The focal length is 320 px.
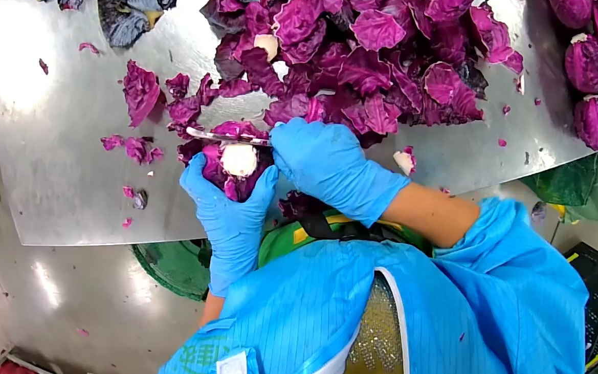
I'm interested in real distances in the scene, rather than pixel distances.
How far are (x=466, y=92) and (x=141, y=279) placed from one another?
1564mm

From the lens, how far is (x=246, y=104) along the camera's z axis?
0.42 m

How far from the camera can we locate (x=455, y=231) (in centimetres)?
31.3

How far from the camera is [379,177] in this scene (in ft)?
1.05

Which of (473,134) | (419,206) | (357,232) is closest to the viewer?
(419,206)

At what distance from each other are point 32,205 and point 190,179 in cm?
42.2

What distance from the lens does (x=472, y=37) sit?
0.34 m

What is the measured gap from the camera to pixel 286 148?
32.4 cm

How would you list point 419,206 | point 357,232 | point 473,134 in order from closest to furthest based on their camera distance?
point 419,206
point 357,232
point 473,134

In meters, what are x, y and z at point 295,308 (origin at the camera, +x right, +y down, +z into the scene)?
(-0.001, 0.088, 0.218)

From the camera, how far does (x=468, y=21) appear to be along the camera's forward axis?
340mm

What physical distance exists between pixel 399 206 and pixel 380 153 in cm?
13.8

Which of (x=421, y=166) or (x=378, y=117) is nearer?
(x=378, y=117)

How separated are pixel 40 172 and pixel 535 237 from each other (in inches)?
29.11

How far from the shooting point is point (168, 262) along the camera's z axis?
4.419 feet

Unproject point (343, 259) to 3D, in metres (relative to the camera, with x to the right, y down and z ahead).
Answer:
(0.040, 0.065, 0.274)

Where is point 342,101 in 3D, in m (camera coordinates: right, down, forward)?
(0.057, -0.108, 0.391)

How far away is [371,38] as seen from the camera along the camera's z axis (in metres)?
0.35

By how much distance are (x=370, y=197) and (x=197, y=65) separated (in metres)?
0.30

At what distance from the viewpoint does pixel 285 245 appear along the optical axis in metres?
0.41

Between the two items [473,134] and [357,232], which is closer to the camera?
[357,232]

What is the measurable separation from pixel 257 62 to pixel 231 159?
0.15 metres
